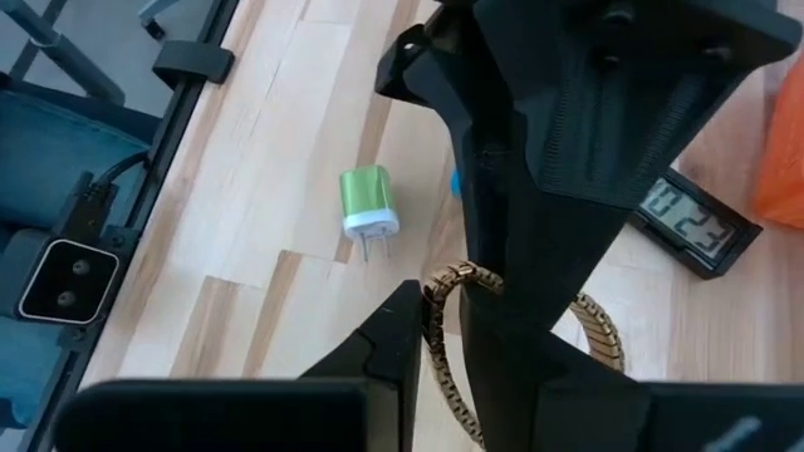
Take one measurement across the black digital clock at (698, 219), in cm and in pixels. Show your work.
True span ≈ 3.7 cm
Endpoints: (673, 255), (714, 198)
Apparent span = sqrt((714 - 673)^2 + (255 - 198)^2) = 70 px
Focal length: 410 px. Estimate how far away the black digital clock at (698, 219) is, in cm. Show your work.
Distance = focal length * true span / apparent span = 410 * 3.7 / 70 = 21.7 cm
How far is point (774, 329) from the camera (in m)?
0.20
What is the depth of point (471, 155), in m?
0.12
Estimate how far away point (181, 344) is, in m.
0.24
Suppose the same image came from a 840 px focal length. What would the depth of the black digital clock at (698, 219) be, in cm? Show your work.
Distance = focal length * true span / apparent span = 840 * 3.7 / 70 = 44.4 cm
